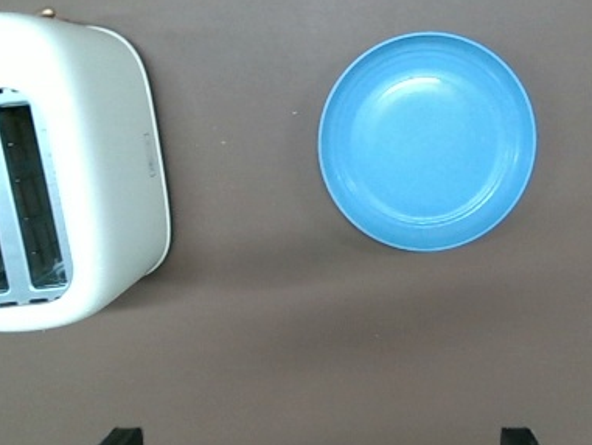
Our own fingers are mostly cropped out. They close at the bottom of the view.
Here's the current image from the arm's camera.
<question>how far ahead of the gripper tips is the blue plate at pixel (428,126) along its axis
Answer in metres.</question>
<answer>Around 0.408 m to go.</answer>
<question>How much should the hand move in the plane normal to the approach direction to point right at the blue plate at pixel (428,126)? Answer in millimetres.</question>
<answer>You'd move 70 mm to the right and 106 mm up.</answer>
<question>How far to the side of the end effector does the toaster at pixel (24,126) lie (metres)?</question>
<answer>Estimate: 0.229 m to the left.</answer>
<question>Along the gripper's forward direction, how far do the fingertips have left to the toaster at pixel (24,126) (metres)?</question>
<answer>0.268 m more.</answer>
